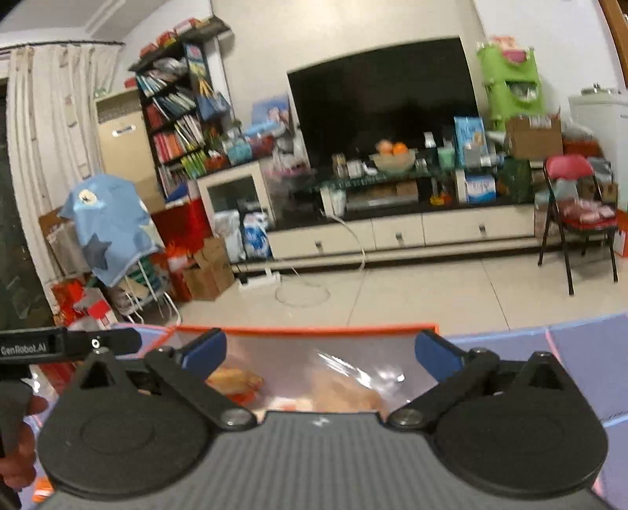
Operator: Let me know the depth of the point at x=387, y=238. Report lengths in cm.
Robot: 137.5 centimeters
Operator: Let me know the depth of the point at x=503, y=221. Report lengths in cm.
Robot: 116.5 centimeters
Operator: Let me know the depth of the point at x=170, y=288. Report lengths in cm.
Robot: 154.0 centimeters
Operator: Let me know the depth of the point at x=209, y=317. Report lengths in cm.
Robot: 138.2 centimeters
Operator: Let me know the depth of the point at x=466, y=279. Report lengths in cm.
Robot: 117.4 centimeters
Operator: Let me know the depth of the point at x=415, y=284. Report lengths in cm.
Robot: 125.3 centimeters
